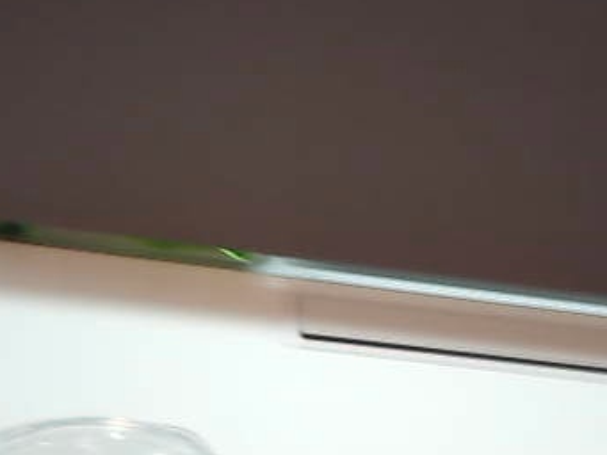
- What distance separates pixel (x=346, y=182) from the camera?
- 71.2 centimetres.
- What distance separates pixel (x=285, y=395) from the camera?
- 53.5 centimetres.
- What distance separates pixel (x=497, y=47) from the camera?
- 67.0 centimetres.
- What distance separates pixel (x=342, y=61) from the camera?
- 67.5 centimetres.
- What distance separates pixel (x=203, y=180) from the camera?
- 71.4 centimetres.
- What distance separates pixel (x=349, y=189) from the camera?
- 71.5 centimetres.
